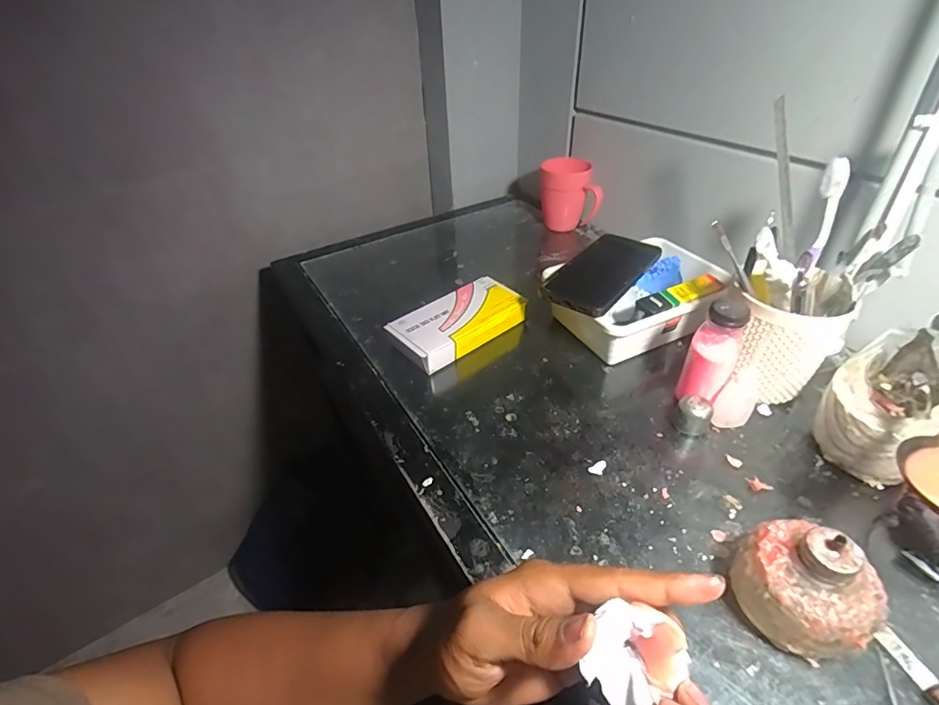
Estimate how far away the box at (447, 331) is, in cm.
54.6
